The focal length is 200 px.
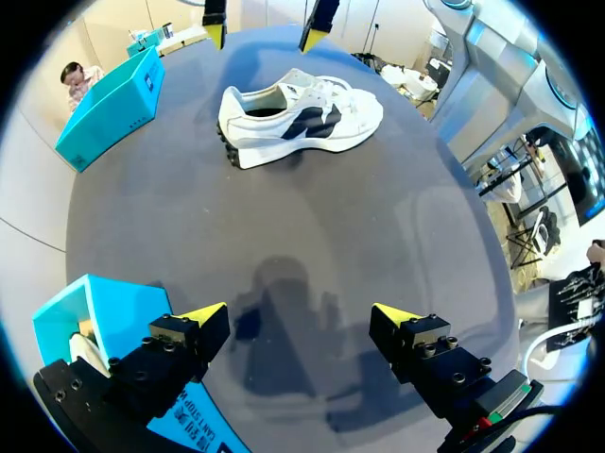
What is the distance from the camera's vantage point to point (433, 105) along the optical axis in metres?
1.725

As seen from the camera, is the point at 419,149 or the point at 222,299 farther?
the point at 419,149

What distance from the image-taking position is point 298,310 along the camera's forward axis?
23.7 centimetres

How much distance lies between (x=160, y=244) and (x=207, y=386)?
219mm

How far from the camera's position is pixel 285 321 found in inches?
9.12

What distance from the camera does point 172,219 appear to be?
0.261 metres

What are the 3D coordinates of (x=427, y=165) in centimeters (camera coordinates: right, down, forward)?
(25.7, -13.3, 33.2)

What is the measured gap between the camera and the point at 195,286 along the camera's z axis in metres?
0.235

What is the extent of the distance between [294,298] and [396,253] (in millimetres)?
160

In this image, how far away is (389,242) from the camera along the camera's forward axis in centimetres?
27.4

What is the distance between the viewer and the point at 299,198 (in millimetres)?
285

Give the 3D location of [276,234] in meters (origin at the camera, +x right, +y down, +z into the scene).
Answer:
(-0.033, 0.005, 0.266)

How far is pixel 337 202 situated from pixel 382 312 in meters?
0.213

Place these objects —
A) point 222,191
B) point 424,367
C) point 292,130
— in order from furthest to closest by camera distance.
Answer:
point 222,191
point 292,130
point 424,367

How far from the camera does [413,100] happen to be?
1667mm

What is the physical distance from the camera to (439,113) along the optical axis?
0.586 metres

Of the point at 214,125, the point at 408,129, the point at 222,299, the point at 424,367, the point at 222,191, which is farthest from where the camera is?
the point at 408,129

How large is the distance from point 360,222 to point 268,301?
0.167 metres

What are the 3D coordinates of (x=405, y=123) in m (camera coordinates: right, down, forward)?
(0.241, -0.250, 0.368)

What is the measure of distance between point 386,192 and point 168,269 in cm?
35.5

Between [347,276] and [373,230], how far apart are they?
79mm

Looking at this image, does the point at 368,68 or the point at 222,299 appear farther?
the point at 368,68

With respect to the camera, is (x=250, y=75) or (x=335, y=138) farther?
(x=250, y=75)
